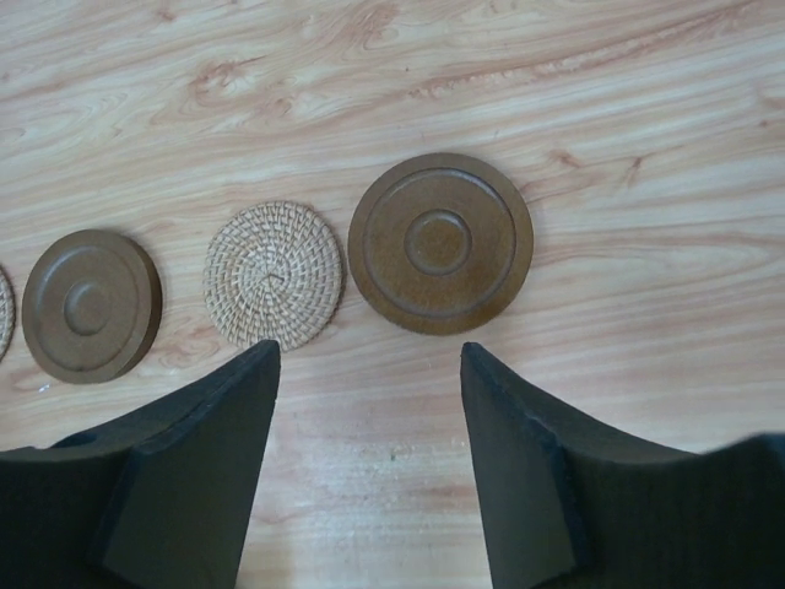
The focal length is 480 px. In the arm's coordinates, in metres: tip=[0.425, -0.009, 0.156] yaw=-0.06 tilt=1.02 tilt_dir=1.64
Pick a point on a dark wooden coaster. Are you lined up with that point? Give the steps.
Dark wooden coaster: pixel (439, 232)
Where the gripper would land if lowered vertically: (427, 357)
Offset right in the image ≈ 0.010 m
Offset up in the image ≈ 0.073 m
Image right, in the arm's axes = (cos(yaw), sin(yaw)) = (cos(-0.06), sin(-0.06)) = (0.998, -0.060)
Image up, in the arm's axes = (-sin(yaw), cos(yaw)) = (0.060, 0.998)
Move = offset right · image right + offset up · image up = 0.010 · (0.998, -0.060) + 0.073 · (0.060, 0.998) = (0.014, 0.072) m
Target = tip + move = (0.425, -0.009) + (0.014, 0.072) = (0.439, 0.063) m
Length of the move = √(0.014² + 0.072²) = 0.073 m
Lined up (within 0.02 m)? 0.073 ≥ 0.02, so no
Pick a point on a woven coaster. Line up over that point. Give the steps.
Woven coaster: pixel (274, 269)
Where the gripper would land if lowered vertically: (427, 357)
Offset right in the image ≈ -0.097 m
Offset up in the image ≈ 0.055 m
Image right, in the arm's axes = (cos(yaw), sin(yaw)) = (cos(-0.06), sin(-0.06)) = (0.998, -0.060)
Image up, in the arm's axes = (-sin(yaw), cos(yaw)) = (0.060, 0.998)
Move = offset right · image right + offset up · image up = -0.097 · (0.998, -0.060) + 0.055 · (0.060, 0.998) = (-0.094, 0.061) m
Target = tip + move = (0.425, -0.009) + (-0.094, 0.061) = (0.331, 0.052) m
Length of the move = √((-0.094)² + 0.061²) = 0.112 m
Lined up before the move (within 0.02 m)? 0.112 ≥ 0.02, so no
